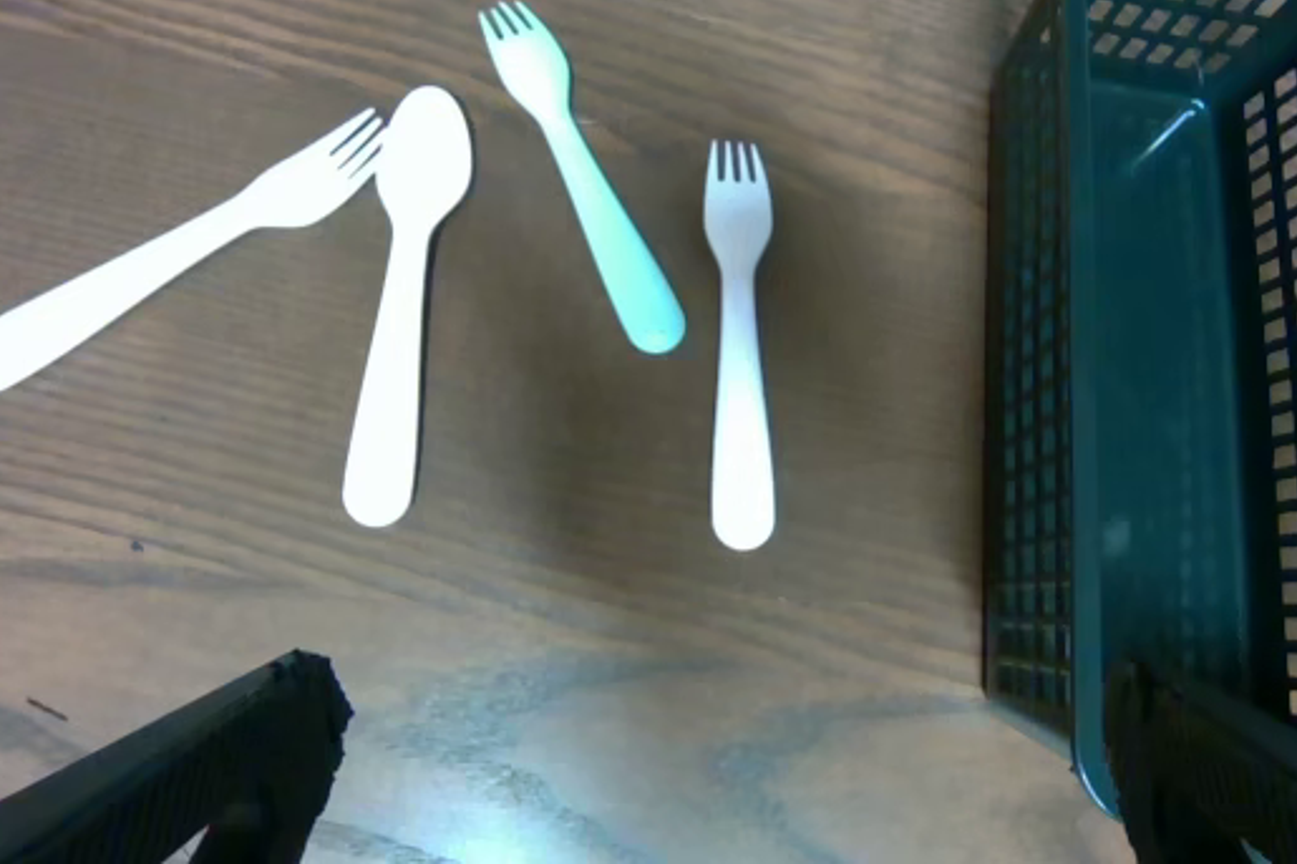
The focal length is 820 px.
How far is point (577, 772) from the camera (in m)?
0.265
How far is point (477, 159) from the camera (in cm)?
31.1
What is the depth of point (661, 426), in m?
0.295
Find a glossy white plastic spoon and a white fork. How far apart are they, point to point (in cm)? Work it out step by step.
Glossy white plastic spoon: pixel (424, 162), depth: about 30.4 cm
White fork: pixel (739, 212), depth: about 31.5 cm
Difference in the image plane: about 11.9 cm
Depth difference = 31.5 - 30.4 = 1.1 cm
Total distance = sqrt(difference in the image plane^2 + depth difference^2) = sqrt(11.9^2 + 1.1^2) = 12.0 cm
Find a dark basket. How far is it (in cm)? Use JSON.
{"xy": [1242, 512], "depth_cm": 31.0}
